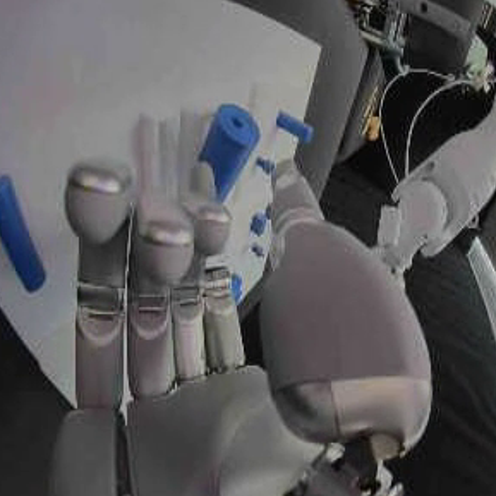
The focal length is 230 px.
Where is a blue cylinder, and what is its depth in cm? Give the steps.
Location: (225, 148)
Edge pixels: (204, 141), (247, 162)
Span in pixels = √((247 − 204)² + (162 − 141)²) = 48 px
Physical span ≈ 3.3 cm
Depth = focal length × physical span / span in pixels = 230 × 3.3 / 48 = 15.8 cm
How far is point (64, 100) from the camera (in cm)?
8.4
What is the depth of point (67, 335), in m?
0.142
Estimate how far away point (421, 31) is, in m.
0.708
